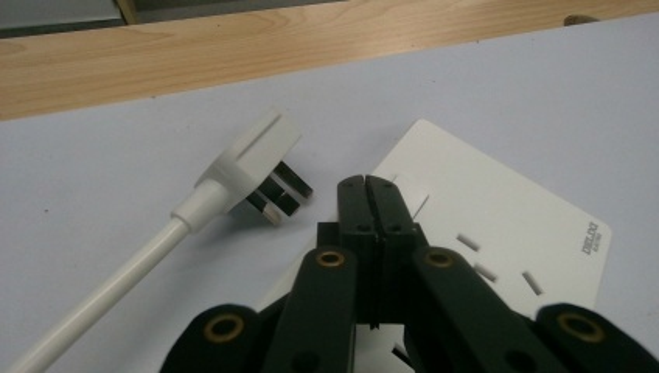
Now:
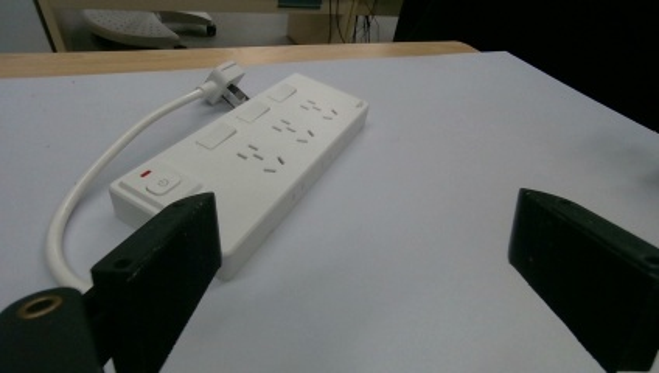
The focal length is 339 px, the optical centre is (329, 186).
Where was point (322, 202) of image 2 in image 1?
out of view
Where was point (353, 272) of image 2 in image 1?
out of view
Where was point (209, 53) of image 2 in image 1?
[247, 24]
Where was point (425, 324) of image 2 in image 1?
out of view
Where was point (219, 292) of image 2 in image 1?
out of view
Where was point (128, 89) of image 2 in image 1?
[59, 162]
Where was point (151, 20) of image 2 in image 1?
out of view
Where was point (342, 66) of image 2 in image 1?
[498, 55]
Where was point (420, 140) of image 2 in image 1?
out of view
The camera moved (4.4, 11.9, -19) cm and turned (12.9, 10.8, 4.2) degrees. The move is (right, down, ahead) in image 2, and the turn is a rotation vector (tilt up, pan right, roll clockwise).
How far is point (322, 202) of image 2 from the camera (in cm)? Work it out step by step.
In image 1: out of view, so can't triangulate
Depth ~ 25.2 cm
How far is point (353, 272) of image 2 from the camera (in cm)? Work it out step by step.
In image 1: out of view, so can't triangulate
Depth ~ 21.3 cm
